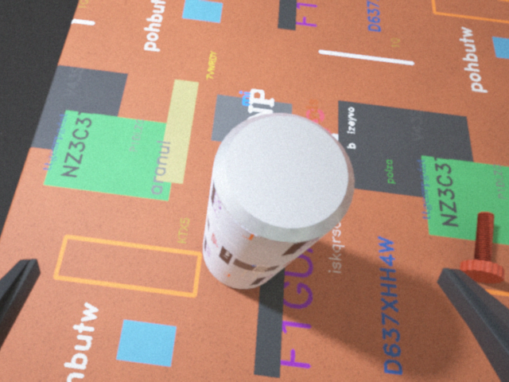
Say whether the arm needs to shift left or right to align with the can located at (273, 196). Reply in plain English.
Aligning the TCP with the can located at (273, 196) requires a shift to the right.

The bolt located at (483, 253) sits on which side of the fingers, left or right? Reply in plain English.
From the hand's current position, the bolt located at (483, 253) is to the right.

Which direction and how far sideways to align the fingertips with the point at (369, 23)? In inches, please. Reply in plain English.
The lateral offset of the point at (369, 23) from the gripper fingertips is 5.5in to the right.

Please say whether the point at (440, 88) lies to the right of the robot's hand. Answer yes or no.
Yes.

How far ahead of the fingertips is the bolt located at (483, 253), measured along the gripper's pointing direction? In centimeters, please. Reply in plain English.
The forward offset of the bolt located at (483, 253) from the gripper's fingertips along the approach axis is 12.5cm.

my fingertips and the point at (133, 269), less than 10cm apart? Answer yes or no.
No.

